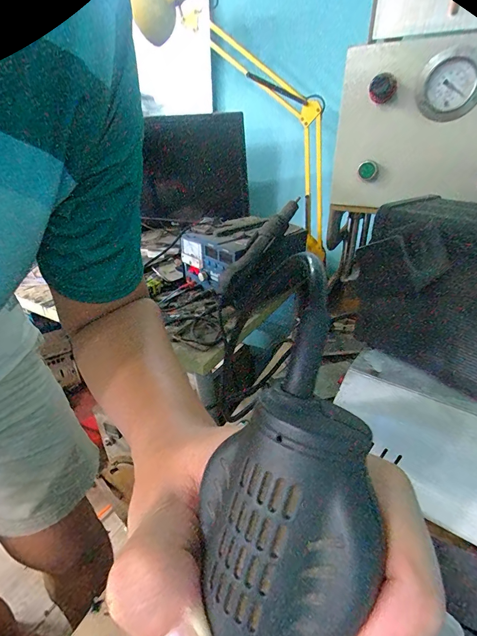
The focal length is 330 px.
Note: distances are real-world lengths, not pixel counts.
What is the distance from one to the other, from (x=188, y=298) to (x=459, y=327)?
1.739 feet

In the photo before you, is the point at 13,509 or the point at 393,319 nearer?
the point at 13,509

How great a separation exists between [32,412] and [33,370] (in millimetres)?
57

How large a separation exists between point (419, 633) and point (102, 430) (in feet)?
3.198

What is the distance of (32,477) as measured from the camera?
470 mm

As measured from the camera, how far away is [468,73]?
1.533ft

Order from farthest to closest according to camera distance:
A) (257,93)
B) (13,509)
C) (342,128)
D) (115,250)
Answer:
1. (257,93)
2. (342,128)
3. (13,509)
4. (115,250)

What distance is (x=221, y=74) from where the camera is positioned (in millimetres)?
995

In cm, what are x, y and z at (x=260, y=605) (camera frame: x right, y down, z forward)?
(0.5, 7.0, 8.2)

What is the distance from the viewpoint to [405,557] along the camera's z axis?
3.22 inches

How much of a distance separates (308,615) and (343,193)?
22.78 inches

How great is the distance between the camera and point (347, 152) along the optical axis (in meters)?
0.557

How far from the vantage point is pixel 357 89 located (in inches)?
20.32

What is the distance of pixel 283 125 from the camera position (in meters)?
0.957

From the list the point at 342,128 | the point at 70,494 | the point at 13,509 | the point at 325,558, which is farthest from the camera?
the point at 342,128

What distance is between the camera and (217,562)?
3.55 inches

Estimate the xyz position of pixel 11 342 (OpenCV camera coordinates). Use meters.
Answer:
(-0.309, 0.034, 0.457)

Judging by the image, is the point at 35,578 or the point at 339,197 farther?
the point at 35,578

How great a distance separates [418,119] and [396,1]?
177 millimetres

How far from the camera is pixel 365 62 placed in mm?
507

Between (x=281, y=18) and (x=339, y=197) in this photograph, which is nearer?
(x=339, y=197)

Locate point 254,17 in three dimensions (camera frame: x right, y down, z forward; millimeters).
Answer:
(45, -829, 925)

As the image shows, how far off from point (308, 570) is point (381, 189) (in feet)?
1.795
